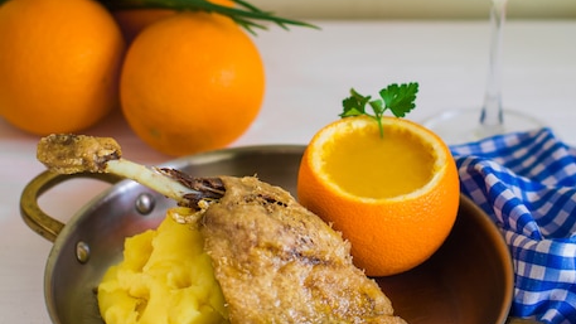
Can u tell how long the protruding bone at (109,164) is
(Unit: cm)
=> 7.8
